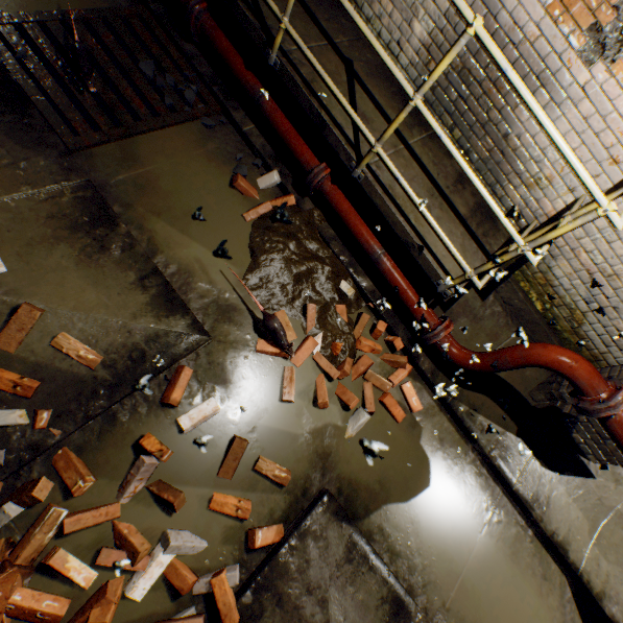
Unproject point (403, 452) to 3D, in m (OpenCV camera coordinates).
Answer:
(0.95, 1.46, 3.42)

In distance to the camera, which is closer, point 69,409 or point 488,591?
point 69,409

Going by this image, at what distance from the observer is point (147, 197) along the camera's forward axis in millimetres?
3112

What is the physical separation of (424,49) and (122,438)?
4.48 meters

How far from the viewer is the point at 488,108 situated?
3.28 metres

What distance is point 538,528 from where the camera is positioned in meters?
3.79

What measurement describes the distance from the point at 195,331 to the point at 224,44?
291 cm

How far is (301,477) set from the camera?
2912 millimetres

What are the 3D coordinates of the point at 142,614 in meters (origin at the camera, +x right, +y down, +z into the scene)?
(-1.13, 2.02, 2.20)

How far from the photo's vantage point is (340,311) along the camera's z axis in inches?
139

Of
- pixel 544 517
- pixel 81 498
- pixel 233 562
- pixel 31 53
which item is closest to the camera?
pixel 81 498

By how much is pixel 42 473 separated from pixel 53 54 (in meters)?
3.60

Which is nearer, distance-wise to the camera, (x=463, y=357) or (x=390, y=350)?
(x=463, y=357)

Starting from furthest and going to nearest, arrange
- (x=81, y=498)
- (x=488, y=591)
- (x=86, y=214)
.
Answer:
(x=488, y=591) > (x=86, y=214) > (x=81, y=498)

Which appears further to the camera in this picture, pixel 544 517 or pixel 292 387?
pixel 544 517

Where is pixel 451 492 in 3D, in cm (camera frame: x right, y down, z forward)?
(149, 193, 352)

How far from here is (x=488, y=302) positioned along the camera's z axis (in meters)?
4.07

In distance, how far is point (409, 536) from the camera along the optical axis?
3166mm

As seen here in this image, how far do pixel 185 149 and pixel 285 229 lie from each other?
129cm

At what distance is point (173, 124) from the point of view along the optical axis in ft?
11.3

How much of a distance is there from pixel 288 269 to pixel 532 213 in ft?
8.57

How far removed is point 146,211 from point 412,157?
8.59 feet

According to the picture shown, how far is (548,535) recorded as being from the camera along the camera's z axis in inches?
148
